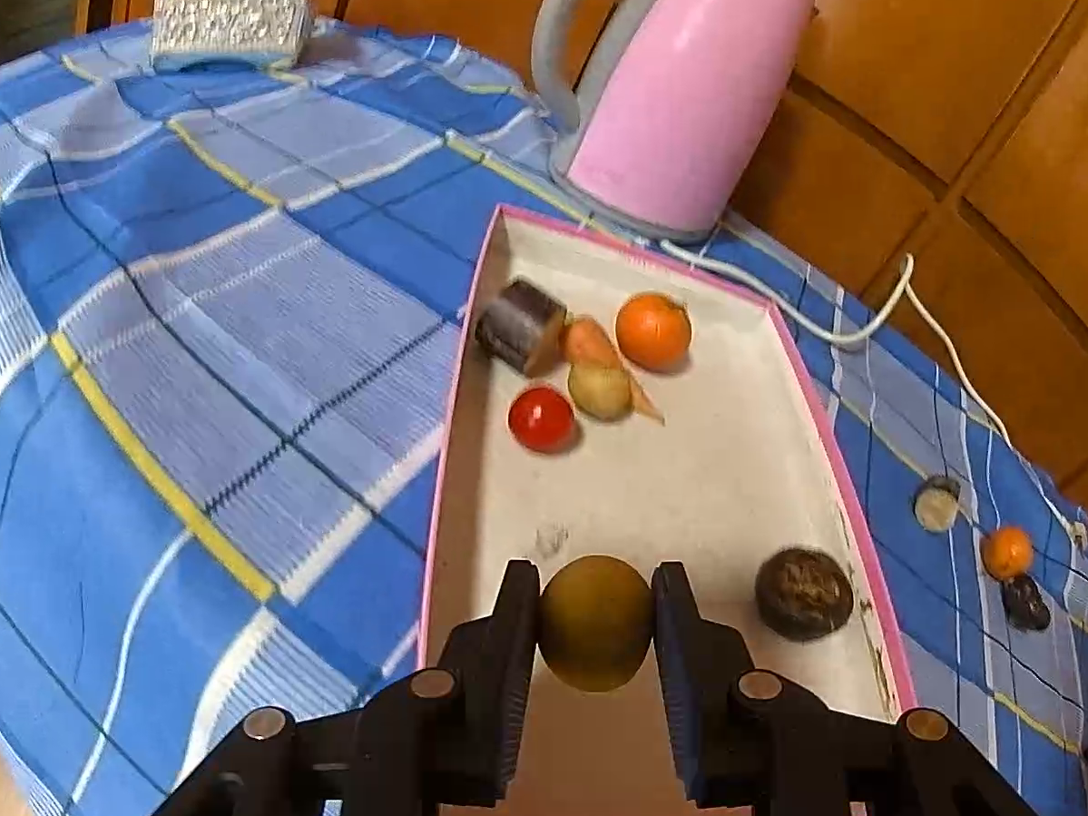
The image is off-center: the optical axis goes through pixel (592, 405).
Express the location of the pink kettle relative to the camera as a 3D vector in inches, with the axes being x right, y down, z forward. (2.0, -8.4, 12.8)
